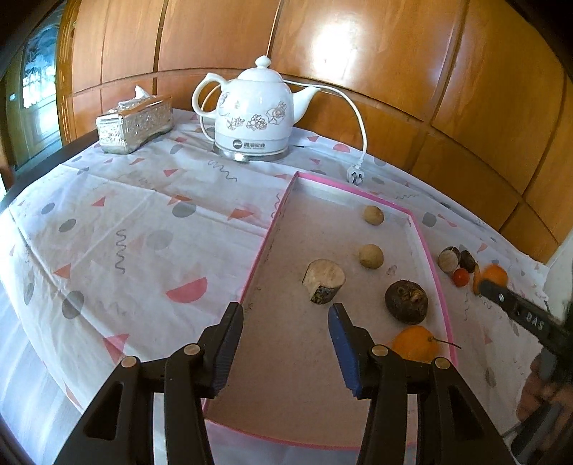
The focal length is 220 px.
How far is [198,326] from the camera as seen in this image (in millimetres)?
153

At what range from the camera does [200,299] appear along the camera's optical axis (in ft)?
0.558

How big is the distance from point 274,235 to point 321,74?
407 millimetres

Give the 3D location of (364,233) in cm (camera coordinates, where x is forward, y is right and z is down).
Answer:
(27.2, 10.3, -2.0)

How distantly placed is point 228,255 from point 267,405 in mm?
140

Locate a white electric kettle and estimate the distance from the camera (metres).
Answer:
[256, 114], 0.307 metres

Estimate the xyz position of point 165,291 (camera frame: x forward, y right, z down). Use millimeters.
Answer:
(167, -102, 37)

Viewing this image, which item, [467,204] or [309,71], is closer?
[309,71]

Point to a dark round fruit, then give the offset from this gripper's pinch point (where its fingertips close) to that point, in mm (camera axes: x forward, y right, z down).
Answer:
[406, 301], offset (46, 112, 14)

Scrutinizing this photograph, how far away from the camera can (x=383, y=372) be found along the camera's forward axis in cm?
6.0

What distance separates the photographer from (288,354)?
0.492 ft

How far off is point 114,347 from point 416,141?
0.611 meters

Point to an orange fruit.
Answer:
(413, 343)

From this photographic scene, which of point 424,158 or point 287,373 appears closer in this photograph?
point 287,373

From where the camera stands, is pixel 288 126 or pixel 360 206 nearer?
pixel 360 206

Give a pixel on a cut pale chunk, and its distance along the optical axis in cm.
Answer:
[324,281], 17.3 cm

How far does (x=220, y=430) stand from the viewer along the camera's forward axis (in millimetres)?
102

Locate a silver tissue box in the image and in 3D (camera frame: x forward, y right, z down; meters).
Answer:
(134, 123), at (0.320, -0.312, -0.259)

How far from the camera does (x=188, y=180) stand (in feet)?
0.958

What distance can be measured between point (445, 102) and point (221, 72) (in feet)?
1.799

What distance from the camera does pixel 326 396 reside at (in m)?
0.130

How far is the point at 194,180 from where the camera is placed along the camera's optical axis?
29.3cm
